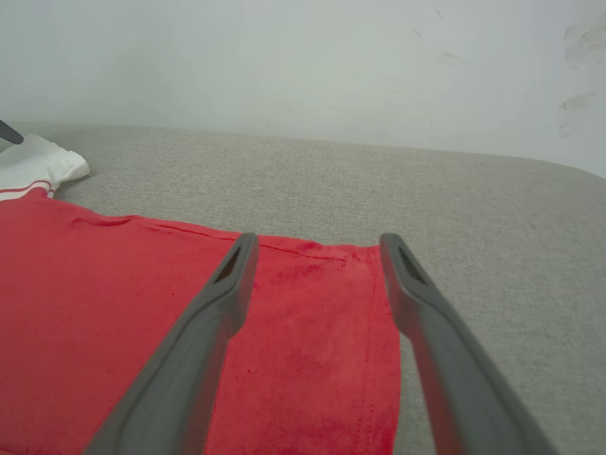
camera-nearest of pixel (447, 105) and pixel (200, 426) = Pixel (200, 426).
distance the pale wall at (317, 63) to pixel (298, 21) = 60 millimetres.
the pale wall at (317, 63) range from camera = 458 millimetres.
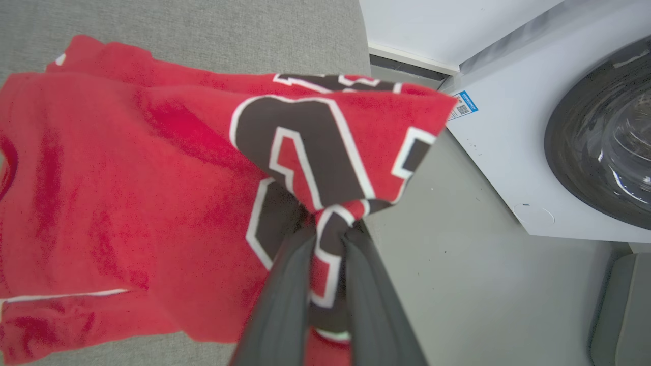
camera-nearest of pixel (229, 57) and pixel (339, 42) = Pixel (229, 57).
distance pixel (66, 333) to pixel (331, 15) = 320 millimetres.
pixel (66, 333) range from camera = 129 millimetres.
